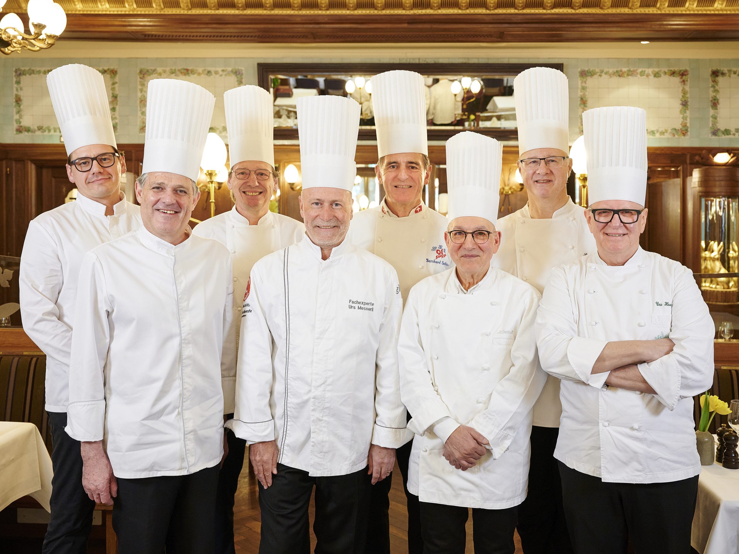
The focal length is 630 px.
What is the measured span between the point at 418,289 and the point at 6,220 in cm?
705

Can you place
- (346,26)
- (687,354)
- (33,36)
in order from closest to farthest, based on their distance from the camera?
(687,354)
(33,36)
(346,26)

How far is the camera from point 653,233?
7624 millimetres

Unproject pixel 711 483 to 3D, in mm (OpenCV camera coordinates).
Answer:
(1151, 696, 2125)

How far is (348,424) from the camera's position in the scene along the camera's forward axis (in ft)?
6.42

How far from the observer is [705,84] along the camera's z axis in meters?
7.28

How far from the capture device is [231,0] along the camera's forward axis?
6499 millimetres

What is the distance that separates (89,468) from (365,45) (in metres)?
6.38

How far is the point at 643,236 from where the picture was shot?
7725mm

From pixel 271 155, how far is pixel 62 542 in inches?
65.7

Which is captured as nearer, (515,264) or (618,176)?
(618,176)

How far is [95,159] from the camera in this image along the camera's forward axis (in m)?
2.23

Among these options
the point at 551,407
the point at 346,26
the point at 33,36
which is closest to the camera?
the point at 551,407

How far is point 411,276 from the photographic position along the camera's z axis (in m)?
2.48

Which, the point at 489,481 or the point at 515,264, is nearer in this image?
the point at 489,481

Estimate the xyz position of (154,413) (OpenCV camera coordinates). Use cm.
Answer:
(-61, 39, 179)

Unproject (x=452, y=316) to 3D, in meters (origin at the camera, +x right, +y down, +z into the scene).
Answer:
(0.26, 0.13, 2.01)

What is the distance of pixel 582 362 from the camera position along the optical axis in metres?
1.78

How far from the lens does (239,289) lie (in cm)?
241

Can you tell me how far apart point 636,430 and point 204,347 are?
1276mm

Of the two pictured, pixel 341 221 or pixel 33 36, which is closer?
pixel 341 221

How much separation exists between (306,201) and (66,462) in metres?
1.14

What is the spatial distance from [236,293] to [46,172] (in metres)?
6.32
